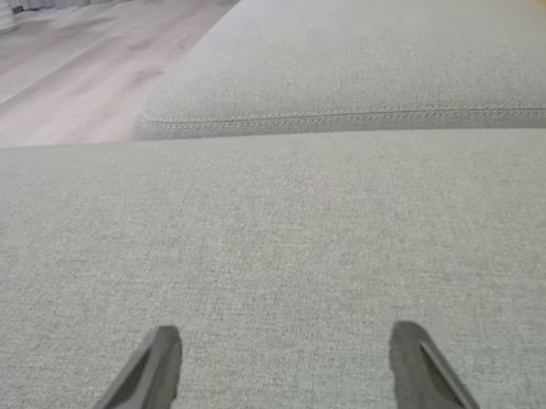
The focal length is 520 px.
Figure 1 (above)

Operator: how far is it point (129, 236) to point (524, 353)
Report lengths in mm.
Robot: 183 mm
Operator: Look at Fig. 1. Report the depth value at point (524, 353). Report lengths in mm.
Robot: 171 mm
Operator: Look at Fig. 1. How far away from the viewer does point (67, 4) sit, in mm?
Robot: 3660 mm
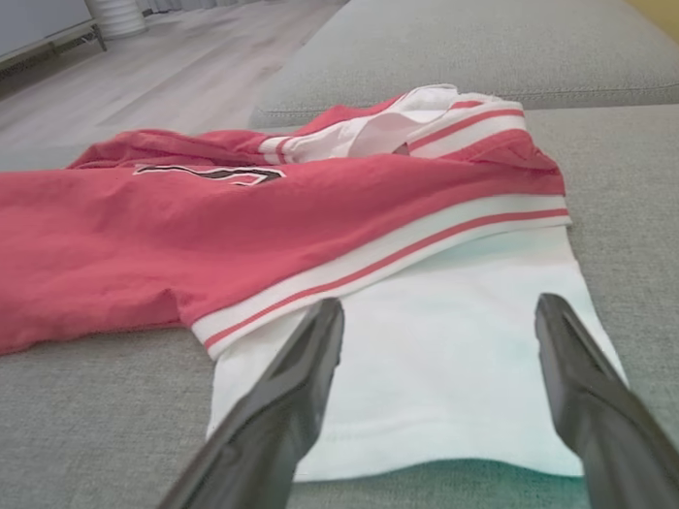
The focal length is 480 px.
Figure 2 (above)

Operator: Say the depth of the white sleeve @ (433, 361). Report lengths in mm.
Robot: 160 mm
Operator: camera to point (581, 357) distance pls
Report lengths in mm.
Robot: 79 mm
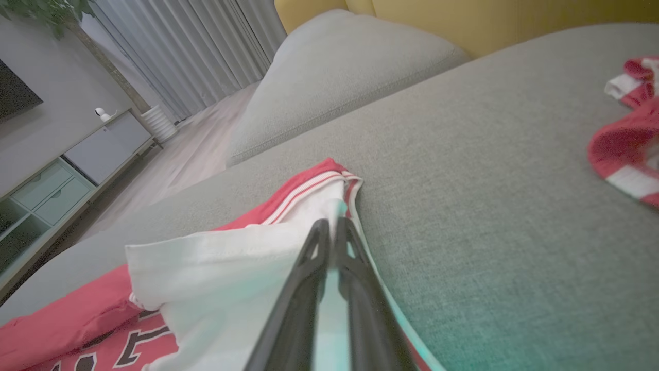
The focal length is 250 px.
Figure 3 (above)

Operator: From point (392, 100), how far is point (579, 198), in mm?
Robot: 226 mm
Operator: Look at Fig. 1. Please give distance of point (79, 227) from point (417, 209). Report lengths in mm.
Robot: 172 mm
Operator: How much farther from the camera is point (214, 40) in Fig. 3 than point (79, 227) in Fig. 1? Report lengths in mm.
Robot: 2681 mm
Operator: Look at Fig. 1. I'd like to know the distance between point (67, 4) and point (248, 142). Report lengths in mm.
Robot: 3745 mm
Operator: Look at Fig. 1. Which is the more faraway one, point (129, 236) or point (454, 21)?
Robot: Point (454, 21)
